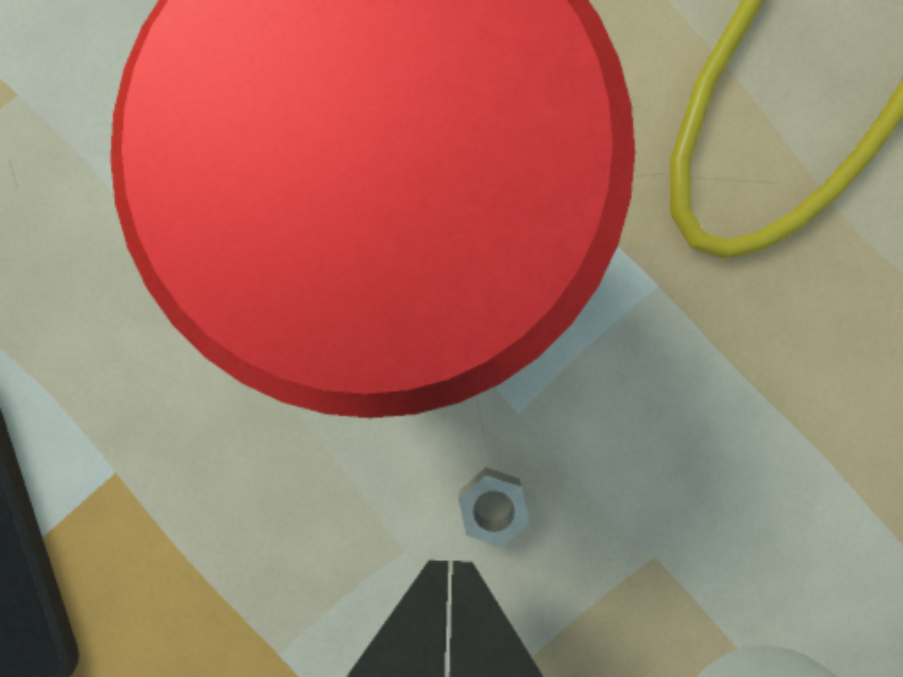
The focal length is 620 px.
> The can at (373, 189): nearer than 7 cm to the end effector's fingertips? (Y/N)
N
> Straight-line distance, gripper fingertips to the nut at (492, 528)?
~32 mm
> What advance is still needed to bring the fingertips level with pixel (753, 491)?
~35 mm
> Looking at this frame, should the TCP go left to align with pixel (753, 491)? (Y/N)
N
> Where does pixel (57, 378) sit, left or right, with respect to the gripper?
left
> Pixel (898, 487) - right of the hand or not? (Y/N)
Y
